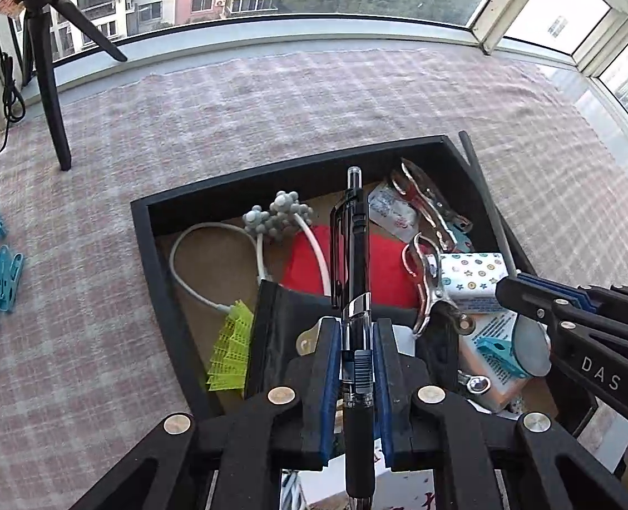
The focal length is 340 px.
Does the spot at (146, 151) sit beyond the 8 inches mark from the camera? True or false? true
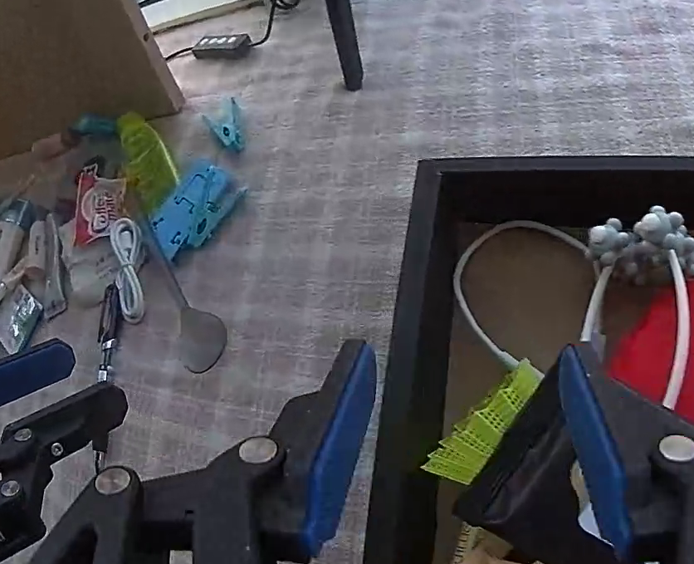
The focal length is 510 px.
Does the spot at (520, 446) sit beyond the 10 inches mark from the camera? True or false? false
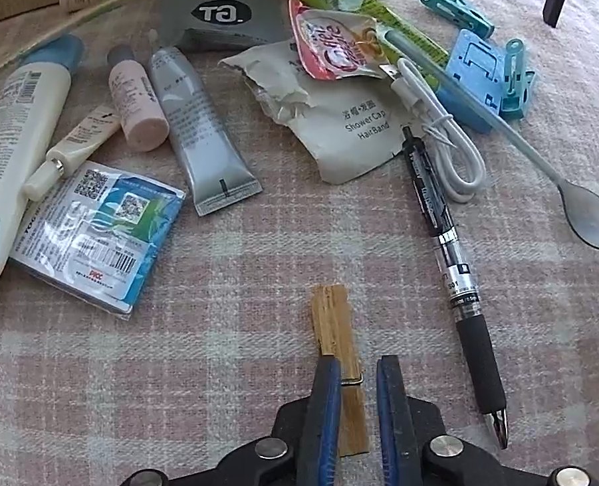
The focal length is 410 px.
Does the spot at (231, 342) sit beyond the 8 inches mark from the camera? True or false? false
